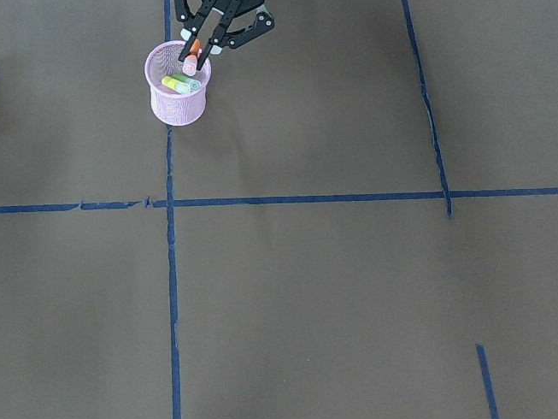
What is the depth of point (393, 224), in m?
0.839
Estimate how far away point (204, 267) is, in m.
0.801
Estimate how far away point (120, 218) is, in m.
0.822
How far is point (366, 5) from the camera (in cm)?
99.0
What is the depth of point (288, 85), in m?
0.922
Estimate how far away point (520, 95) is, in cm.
92.9
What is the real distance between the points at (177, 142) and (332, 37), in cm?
31.4
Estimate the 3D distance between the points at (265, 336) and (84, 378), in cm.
23.5
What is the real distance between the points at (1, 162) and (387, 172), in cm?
56.3
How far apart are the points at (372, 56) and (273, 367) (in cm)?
50.4
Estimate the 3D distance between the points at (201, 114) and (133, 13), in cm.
21.4
